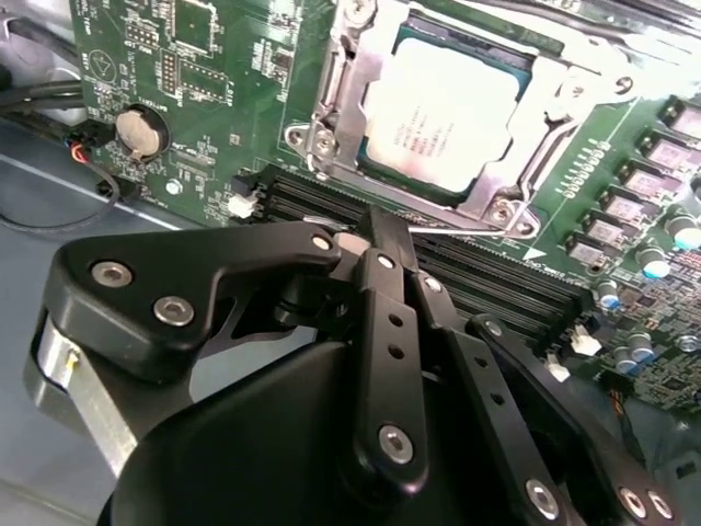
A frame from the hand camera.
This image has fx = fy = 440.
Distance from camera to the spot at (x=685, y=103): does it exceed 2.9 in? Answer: Yes
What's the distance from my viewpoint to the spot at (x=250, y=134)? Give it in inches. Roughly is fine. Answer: About 7 in
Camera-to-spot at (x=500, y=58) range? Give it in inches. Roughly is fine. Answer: About 5 in
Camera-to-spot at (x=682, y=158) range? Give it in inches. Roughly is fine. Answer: About 5 in
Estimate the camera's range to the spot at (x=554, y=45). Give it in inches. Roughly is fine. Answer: About 5 in
